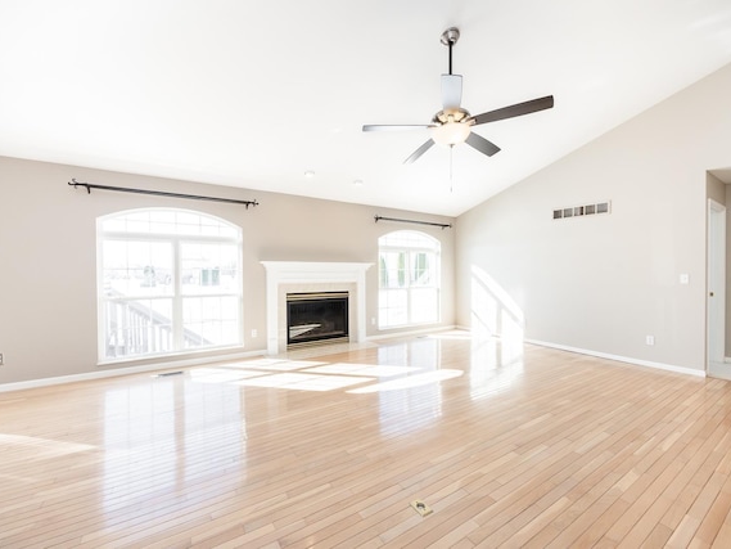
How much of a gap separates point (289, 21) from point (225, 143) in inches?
72.0

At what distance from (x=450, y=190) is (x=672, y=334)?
3.87 meters

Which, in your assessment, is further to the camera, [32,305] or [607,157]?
[607,157]

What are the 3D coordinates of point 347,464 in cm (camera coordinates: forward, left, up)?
(229, 12, -133)

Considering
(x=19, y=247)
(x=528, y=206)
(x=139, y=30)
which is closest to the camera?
(x=139, y=30)

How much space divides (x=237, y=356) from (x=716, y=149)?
22.6 feet

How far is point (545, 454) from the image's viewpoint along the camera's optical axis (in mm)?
2371

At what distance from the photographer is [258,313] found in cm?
524

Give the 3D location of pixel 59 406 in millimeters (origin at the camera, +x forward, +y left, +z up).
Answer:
(3280, 3063, -1326)

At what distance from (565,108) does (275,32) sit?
145 inches

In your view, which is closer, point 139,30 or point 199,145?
point 139,30

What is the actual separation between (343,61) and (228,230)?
313 cm

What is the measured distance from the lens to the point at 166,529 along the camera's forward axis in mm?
1719

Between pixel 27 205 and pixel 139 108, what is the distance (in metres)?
1.97

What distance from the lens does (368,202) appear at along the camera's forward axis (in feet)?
20.6

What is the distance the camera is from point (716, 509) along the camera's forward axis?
1838mm

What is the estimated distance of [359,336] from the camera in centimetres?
618

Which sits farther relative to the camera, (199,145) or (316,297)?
(316,297)

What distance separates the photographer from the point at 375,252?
6499 millimetres

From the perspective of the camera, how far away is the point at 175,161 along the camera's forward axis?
4.19 m

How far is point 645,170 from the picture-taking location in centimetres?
448

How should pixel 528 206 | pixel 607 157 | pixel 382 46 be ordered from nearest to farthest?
pixel 382 46 → pixel 607 157 → pixel 528 206

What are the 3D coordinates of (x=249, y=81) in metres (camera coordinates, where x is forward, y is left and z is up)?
(3.08, 1.09, 1.82)
